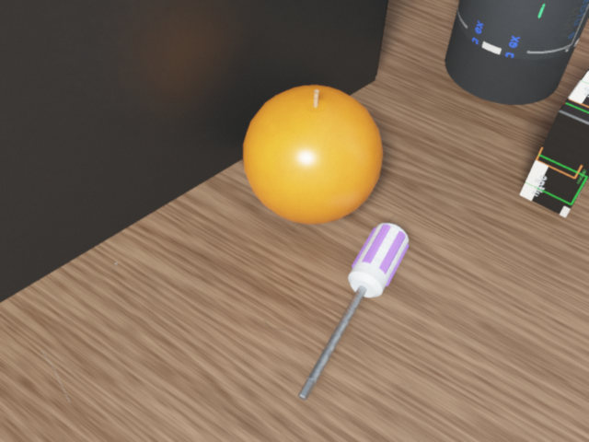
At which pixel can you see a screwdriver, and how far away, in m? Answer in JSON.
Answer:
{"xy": [364, 284], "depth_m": 0.334}

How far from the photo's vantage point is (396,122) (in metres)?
0.439

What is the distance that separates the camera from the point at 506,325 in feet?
1.110

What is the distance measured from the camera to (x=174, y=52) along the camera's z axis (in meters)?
0.316

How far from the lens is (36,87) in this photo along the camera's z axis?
27.4 centimetres

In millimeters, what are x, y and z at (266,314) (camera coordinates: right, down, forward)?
(-15, 51, 340)

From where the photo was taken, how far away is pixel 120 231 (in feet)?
1.223

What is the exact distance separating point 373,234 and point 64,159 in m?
0.171

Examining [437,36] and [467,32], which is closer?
[467,32]

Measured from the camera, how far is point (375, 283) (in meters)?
0.332

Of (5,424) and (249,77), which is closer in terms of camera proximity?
(5,424)

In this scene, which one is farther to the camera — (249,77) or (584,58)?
(584,58)

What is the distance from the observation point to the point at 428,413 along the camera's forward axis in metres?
0.306

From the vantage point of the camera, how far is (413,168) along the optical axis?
41.1 cm

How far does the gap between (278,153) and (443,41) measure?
0.240 m

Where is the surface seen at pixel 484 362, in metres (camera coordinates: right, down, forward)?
(0.099, 0.074, 0.324)

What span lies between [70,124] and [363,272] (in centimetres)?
16.6
